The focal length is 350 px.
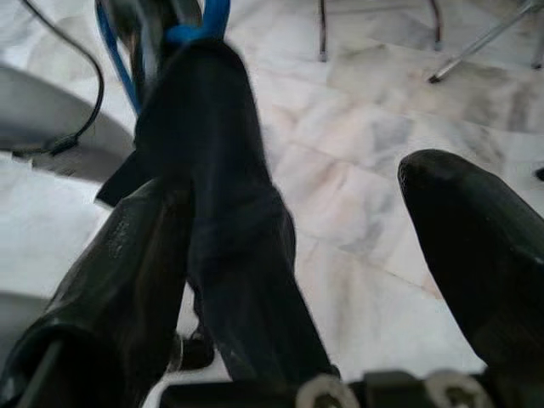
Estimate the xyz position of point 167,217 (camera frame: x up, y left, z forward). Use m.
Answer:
(-0.004, 0.022, 0.072)

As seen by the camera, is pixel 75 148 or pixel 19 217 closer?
pixel 75 148

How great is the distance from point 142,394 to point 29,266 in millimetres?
1029

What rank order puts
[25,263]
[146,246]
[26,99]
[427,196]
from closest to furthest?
[146,246] < [427,196] < [26,99] < [25,263]

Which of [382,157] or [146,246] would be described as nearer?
[146,246]

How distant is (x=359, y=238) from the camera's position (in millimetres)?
955

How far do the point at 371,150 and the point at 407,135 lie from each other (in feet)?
0.45

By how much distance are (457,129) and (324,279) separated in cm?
66.9

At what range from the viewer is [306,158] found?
1.06m

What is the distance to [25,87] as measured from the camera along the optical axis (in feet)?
1.14

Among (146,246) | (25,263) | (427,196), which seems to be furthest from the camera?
(25,263)

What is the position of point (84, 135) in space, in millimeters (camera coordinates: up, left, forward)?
(73, 214, 391)

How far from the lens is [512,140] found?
3.586ft

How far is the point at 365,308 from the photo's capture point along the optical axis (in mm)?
878

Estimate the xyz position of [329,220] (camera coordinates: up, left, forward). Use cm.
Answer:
(-5.9, -16.3, 97.5)

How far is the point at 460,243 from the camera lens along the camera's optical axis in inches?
2.88

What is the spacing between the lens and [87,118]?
1.284 ft

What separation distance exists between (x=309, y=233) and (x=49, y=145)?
70.0 cm

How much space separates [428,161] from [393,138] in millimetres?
1076

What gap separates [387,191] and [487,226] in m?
1.00

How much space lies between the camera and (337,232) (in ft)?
3.15

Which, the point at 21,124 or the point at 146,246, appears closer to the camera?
the point at 146,246

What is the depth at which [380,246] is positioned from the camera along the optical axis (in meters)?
0.94
